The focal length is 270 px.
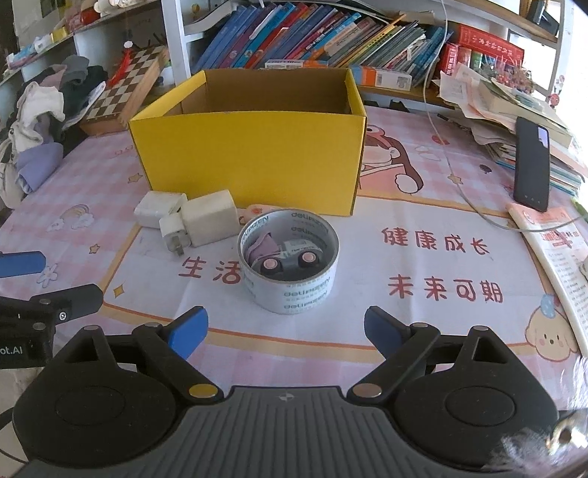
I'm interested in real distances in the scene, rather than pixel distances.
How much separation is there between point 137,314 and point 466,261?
12.98 inches

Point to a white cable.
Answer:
(454,174)

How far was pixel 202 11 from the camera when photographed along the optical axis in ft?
1.853

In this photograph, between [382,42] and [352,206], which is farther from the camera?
[382,42]

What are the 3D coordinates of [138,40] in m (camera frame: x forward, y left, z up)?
(0.689, 0.547, 0.719)

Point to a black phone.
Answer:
[531,167]

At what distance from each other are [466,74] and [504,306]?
575 mm

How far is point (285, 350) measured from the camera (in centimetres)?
19.9

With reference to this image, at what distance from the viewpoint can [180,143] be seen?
0.812ft

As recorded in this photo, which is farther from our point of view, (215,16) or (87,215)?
(215,16)

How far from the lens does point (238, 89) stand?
39.0 cm

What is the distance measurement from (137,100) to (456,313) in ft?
2.259

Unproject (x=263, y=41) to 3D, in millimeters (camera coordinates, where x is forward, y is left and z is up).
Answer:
(543, 68, 475)

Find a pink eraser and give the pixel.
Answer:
[254,211]

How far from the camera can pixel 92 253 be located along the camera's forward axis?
0.860 feet

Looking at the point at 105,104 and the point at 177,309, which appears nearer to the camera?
the point at 177,309

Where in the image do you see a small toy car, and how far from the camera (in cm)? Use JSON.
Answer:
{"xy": [290, 254], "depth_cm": 21.1}

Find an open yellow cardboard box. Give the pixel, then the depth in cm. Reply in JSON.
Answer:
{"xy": [253, 159], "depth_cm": 25.6}

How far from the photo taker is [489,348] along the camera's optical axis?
0.225ft

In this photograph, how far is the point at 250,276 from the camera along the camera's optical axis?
19.8 centimetres

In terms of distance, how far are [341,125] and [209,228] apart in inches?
6.05

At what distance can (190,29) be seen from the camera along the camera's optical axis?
0.485 meters

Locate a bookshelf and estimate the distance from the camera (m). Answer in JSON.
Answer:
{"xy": [313, 36], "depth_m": 0.519}
